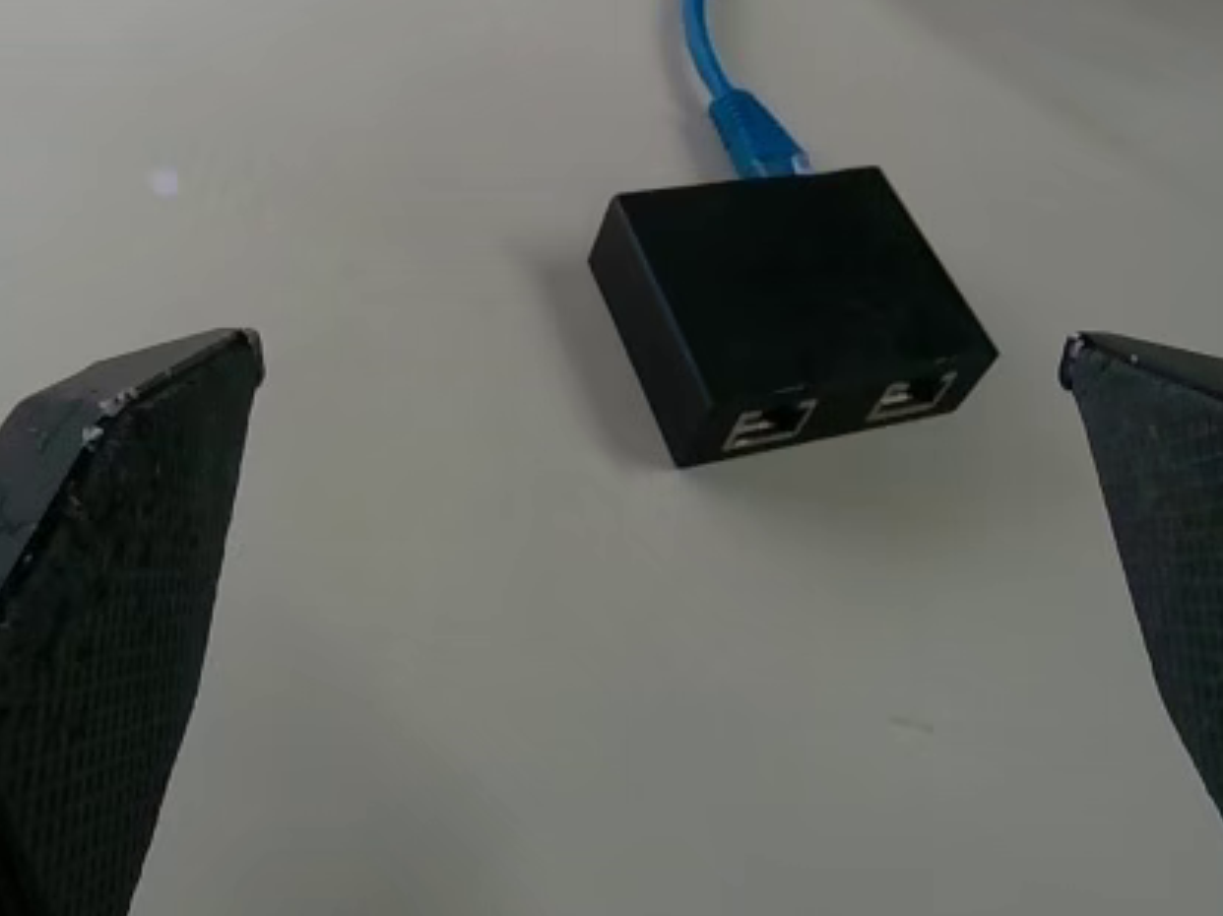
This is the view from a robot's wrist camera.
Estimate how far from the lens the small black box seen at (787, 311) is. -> 182 mm
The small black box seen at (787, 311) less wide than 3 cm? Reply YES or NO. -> NO
